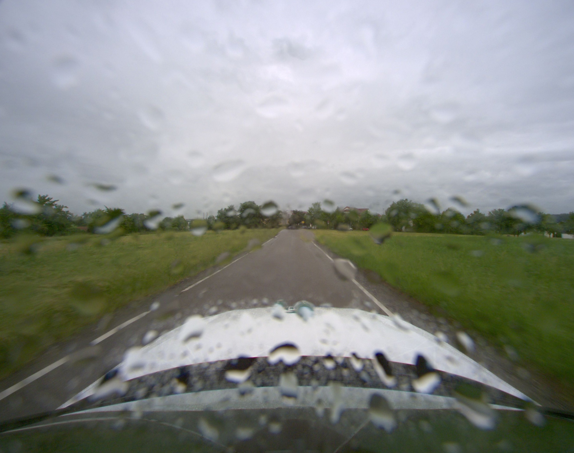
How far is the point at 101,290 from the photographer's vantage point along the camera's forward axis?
400 centimetres

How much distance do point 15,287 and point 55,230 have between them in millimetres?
57748

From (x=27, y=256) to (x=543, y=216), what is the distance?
98.3 m

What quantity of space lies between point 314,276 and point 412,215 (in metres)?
70.9

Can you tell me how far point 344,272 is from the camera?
23.7ft

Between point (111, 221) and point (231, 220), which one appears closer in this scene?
point (111, 221)

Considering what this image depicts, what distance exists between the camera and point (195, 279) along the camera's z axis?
647cm

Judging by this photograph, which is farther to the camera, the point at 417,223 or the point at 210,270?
the point at 417,223

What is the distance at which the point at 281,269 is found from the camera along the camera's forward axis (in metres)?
7.53

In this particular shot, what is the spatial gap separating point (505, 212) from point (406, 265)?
264ft

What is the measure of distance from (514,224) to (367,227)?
1504 inches

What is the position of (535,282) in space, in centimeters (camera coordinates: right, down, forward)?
(476, 111, 419)

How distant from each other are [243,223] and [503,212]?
79301 millimetres

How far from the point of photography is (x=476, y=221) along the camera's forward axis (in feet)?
204

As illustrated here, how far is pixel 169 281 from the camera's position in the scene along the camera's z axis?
5.88 m

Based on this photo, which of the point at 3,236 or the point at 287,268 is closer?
the point at 287,268

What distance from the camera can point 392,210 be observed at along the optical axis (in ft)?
227

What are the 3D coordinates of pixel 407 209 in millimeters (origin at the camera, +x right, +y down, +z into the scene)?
(36396, -4875, 67310)

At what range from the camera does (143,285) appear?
210 inches

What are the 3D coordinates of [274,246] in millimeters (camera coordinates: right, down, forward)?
(-1296, 1585, 16608)

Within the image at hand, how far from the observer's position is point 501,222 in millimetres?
61169

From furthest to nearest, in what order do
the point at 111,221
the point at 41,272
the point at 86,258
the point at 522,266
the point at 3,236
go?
the point at 111,221 > the point at 3,236 > the point at 86,258 > the point at 41,272 > the point at 522,266

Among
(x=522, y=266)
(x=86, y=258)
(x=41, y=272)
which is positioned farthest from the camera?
(x=86, y=258)
